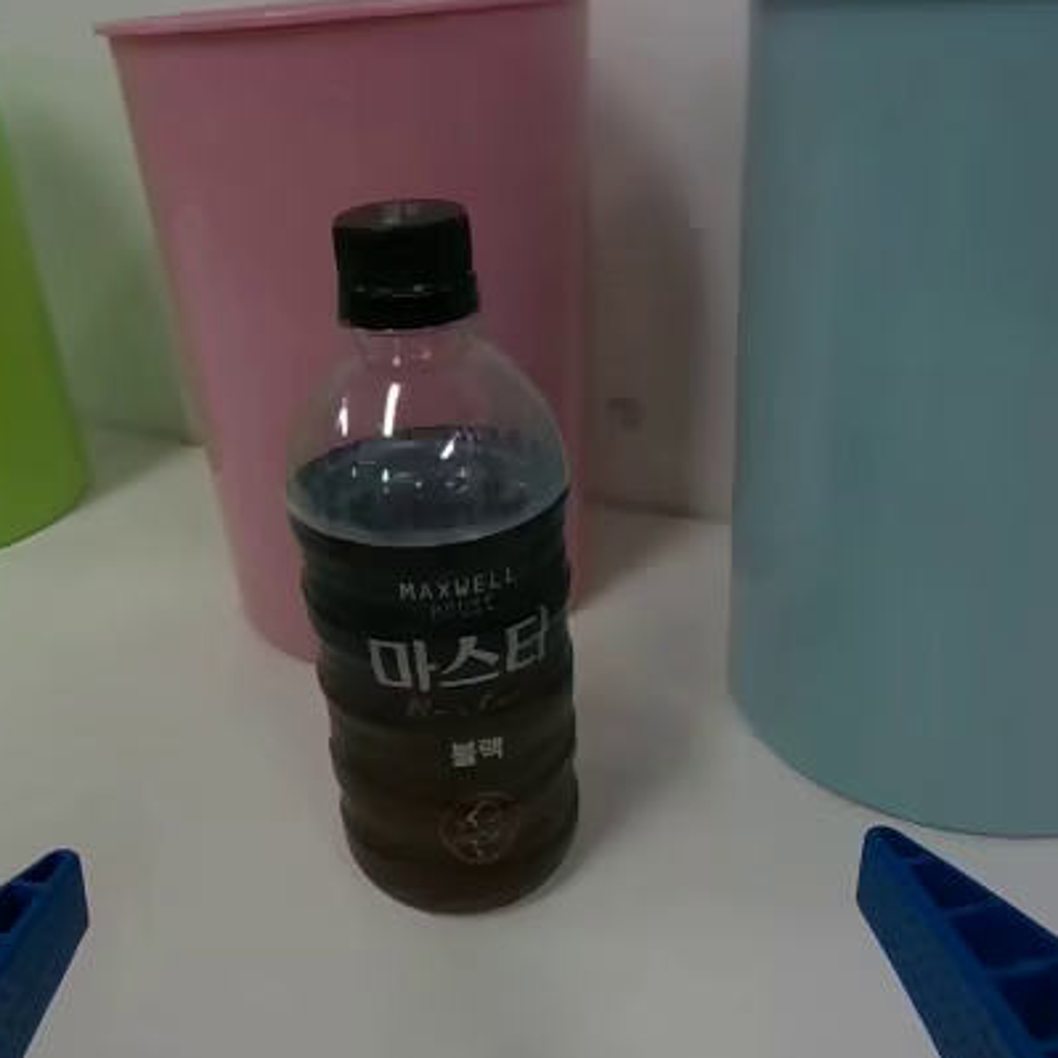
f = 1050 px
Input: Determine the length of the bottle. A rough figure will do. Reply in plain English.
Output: close to 0.18 m
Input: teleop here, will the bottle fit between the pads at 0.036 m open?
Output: no
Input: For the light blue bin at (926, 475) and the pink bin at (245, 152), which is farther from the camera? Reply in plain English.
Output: The pink bin sits farther back.
